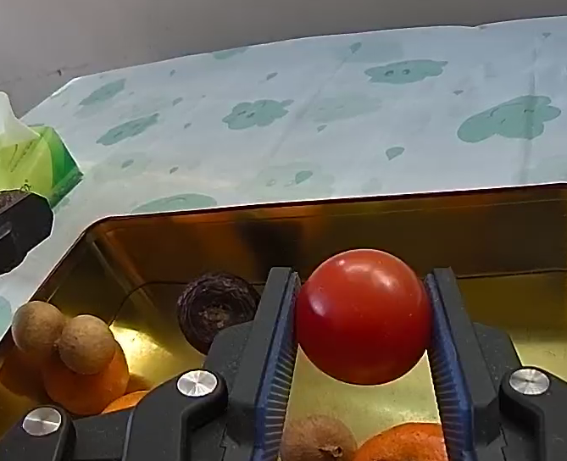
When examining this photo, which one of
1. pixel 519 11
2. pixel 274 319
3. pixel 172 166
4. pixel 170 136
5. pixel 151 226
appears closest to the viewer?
pixel 274 319

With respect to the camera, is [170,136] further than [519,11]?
No

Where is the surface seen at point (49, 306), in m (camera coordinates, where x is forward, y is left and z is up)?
(0.208, 0.101, -0.035)

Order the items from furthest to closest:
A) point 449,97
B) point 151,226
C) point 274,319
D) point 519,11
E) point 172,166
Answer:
point 519,11 → point 172,166 → point 449,97 → point 151,226 → point 274,319

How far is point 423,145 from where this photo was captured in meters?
0.309

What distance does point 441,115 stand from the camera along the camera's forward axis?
0.327m

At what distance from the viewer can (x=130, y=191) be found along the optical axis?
39.2 centimetres

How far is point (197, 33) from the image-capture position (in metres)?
0.748

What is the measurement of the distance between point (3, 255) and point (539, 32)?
40.5 cm

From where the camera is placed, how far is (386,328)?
10.3 cm

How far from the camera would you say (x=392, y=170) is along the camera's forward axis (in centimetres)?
30.0

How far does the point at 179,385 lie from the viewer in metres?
0.085

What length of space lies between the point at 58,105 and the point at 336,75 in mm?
422

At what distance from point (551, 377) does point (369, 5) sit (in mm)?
589

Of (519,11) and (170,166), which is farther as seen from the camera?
(519,11)

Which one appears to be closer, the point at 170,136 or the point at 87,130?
the point at 170,136

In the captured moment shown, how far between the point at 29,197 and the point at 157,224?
7.5 centimetres

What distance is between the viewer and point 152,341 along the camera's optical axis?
0.254 metres

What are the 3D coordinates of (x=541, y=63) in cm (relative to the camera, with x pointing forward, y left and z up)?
(33.2, -18.6, 11.8)

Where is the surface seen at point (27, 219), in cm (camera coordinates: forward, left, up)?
(18.3, 9.8, 0.1)

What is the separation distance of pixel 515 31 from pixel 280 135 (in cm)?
21.6

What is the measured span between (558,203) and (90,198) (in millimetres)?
346

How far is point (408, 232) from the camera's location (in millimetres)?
206
